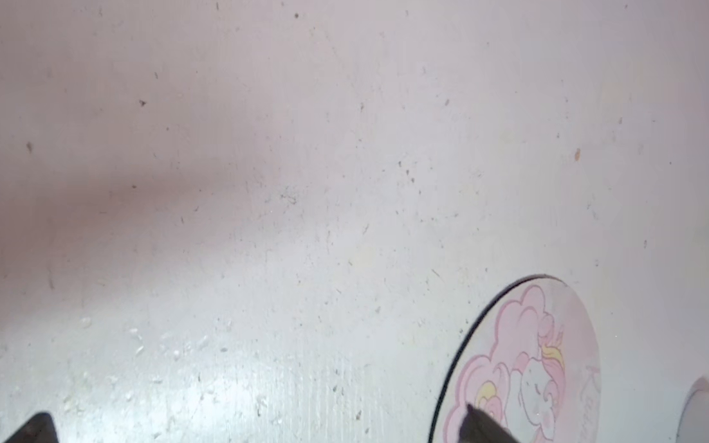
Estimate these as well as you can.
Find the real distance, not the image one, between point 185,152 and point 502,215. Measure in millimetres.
Around 188 millimetres
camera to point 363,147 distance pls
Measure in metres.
Around 0.192 metres
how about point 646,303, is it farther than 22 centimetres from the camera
Yes
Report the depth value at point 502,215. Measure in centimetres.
Around 26.7 centimetres
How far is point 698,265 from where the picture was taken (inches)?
Around 18.9 inches
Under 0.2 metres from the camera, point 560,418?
No
